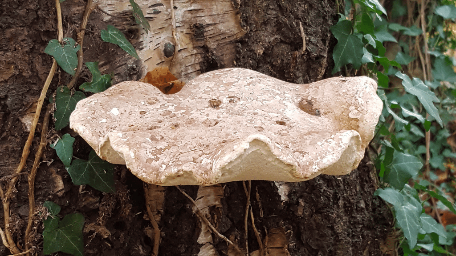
So how far away from us is the orange dried leaf seen at (164, 80) in this picture in centimetres? 35.1
